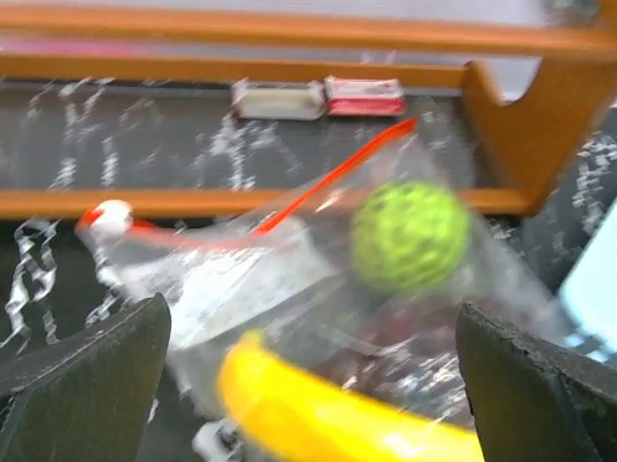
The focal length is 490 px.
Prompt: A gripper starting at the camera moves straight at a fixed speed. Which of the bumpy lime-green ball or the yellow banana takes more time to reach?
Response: the bumpy lime-green ball

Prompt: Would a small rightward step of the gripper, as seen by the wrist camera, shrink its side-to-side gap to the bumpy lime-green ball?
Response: yes

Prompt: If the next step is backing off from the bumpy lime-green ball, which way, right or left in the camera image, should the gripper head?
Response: left

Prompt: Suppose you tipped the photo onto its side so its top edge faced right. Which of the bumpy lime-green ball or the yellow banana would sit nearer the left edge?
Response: the yellow banana

